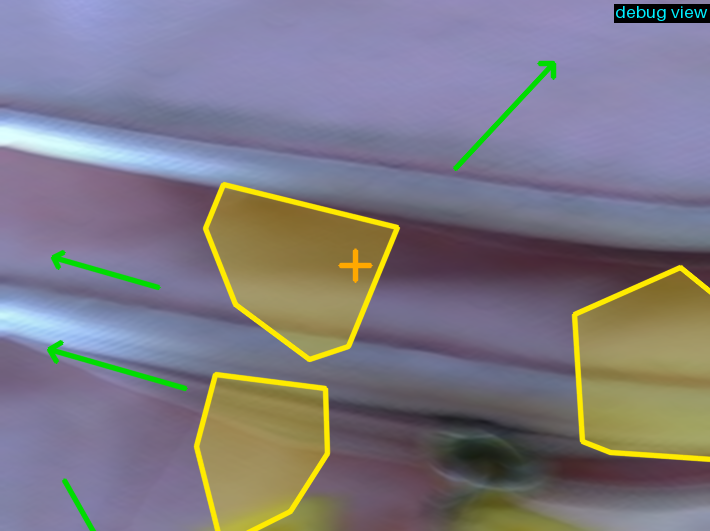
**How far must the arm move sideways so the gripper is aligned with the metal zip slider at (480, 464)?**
1.0 centimetres right

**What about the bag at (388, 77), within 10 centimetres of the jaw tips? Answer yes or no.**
yes

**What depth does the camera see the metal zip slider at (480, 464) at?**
8.8 centimetres

